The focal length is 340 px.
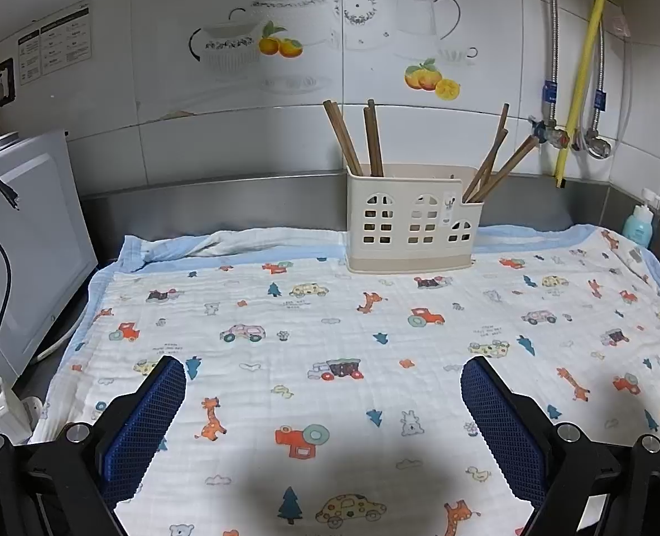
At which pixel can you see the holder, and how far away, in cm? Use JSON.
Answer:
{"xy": [411, 222], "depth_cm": 44.7}

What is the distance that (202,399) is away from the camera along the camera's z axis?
0.978ft

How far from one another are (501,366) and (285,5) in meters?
0.558

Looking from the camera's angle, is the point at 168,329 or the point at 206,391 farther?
the point at 168,329

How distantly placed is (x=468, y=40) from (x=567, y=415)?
557 millimetres

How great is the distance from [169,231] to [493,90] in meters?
0.610

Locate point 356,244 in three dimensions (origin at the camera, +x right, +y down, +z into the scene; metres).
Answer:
(0.037, -0.033, 0.470)

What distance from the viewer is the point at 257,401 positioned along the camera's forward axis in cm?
30.1

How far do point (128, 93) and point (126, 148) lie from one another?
3.67 inches

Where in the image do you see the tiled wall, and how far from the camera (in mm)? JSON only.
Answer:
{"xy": [218, 124], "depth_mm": 481}

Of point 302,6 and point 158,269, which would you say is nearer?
point 302,6

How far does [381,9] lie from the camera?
41.3cm

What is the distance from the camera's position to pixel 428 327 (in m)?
0.390

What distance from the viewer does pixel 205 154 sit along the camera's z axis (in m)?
0.503

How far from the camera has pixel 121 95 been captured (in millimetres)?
425

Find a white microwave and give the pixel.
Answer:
[12, 247]

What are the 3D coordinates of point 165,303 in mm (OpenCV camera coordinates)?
(-219, 48, 421)

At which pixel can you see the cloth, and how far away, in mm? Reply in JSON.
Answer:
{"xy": [352, 403], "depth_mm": 301}

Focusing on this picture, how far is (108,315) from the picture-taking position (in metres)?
0.391

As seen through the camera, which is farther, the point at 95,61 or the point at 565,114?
the point at 565,114

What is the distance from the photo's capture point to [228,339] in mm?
370
